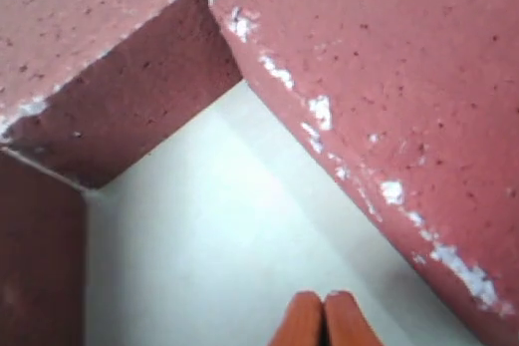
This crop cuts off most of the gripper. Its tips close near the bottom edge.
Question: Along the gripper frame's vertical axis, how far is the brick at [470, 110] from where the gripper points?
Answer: Move the gripper 52 mm up.

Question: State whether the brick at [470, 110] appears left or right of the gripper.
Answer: That's right.

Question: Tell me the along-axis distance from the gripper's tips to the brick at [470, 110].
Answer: 12 mm forward.

